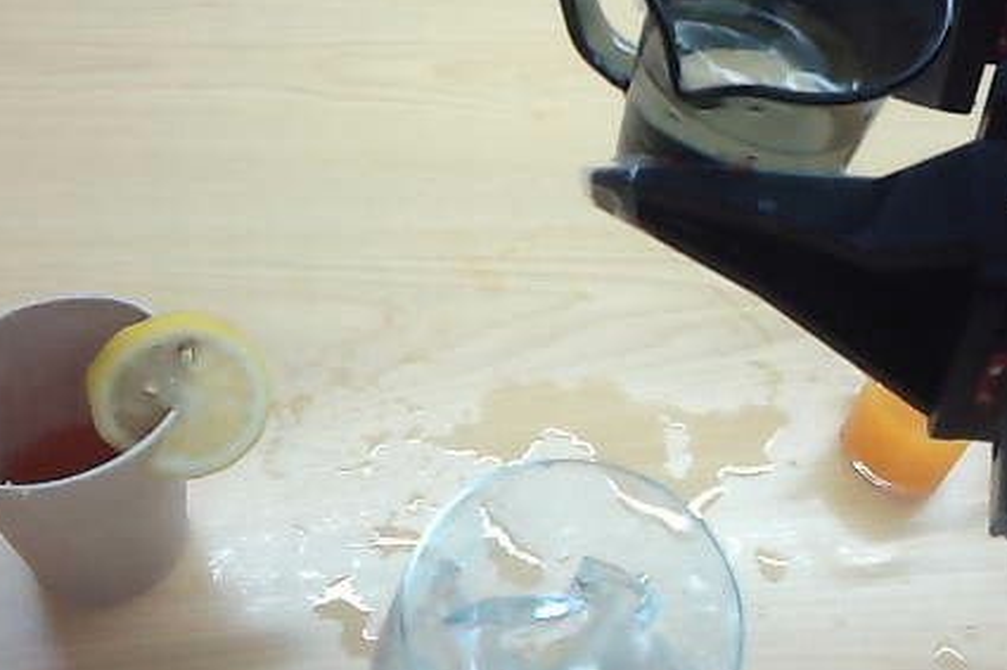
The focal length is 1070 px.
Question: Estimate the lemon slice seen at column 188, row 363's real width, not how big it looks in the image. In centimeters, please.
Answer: It measures about 5.3 cm.

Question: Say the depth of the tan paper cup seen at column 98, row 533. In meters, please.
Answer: Close to 0.341 m.

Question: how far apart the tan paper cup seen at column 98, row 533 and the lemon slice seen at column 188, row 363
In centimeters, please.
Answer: Roughly 6.3 cm.

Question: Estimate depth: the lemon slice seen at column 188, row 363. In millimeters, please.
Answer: 334 mm or so.

